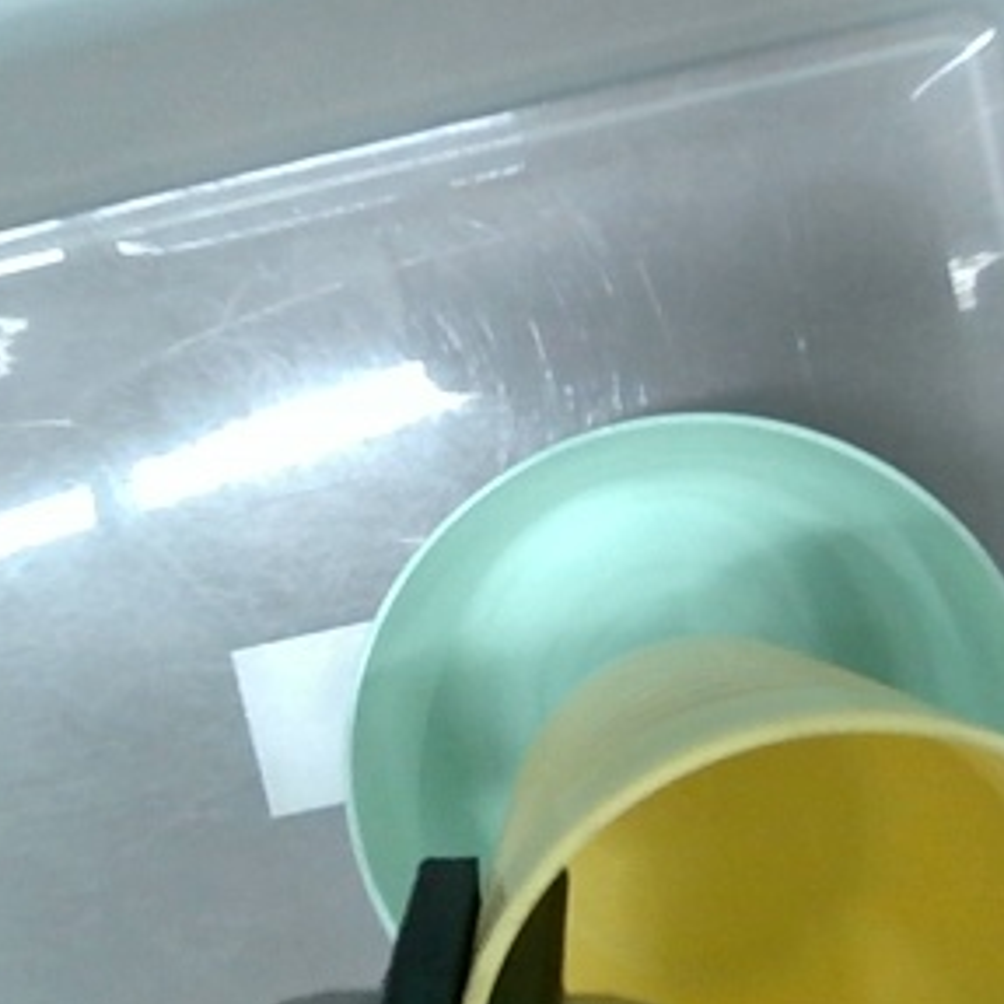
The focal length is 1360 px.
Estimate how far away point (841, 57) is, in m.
0.263
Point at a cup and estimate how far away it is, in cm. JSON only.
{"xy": [911, 995], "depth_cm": 19.8}
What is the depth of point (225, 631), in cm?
27.7
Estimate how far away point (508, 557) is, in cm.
24.8
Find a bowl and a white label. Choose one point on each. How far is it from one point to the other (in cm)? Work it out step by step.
Bowl: at (631, 610), depth: about 25.6 cm
White label: at (299, 722), depth: about 27.8 cm
Offset across the image: about 7.2 cm
Depth offset = 27.8 - 25.6 = 2.2 cm
Total distance = sqrt(offset across the image^2 + depth offset^2) = sqrt(7.2^2 + 2.2^2) = 7.5 cm
